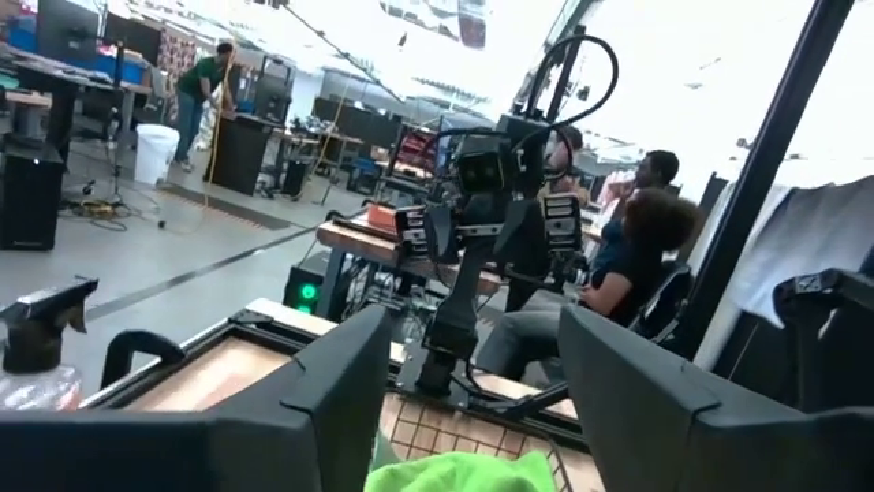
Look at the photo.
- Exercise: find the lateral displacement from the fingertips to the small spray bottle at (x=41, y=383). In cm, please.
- Left 31.4 cm.
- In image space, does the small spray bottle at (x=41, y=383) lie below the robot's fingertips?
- Yes.
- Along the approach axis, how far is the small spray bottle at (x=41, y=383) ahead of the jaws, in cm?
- About 18.0 cm.
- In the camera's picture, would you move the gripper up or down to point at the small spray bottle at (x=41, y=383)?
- Down.
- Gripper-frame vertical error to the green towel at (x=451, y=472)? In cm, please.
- Down 29.5 cm.
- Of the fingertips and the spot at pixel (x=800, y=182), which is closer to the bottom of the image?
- The fingertips.
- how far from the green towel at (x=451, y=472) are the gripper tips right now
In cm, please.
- About 37.6 cm.
